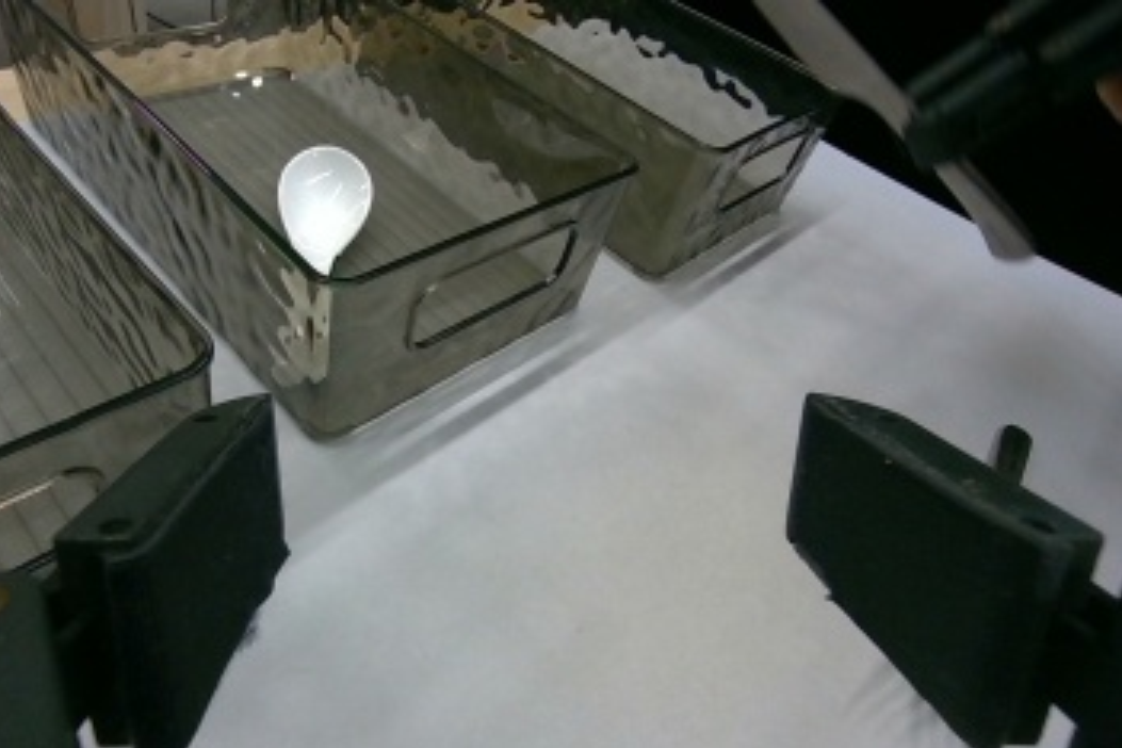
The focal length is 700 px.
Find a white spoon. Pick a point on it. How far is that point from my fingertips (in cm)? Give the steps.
Where the fingertips would meet: at (541, 430), depth ≈ 11.4 cm
White spoon: at (324, 193), depth ≈ 31.9 cm
Ahead = object depth - fingertip depth = 31.9 - 11.4 = 20.5 cm
Right of the fingertips ≈ -8.2 cm
Down from the fingertips ≈ -9.5 cm
Total distance = sqrt(ahead^2 + right^2 + down^2) = sqrt(20.5^2 + (-8.2)^2 + (-9.5)^2) = 24.0 cm
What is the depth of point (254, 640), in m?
0.199
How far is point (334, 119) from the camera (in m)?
0.399
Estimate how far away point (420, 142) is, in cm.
36.7
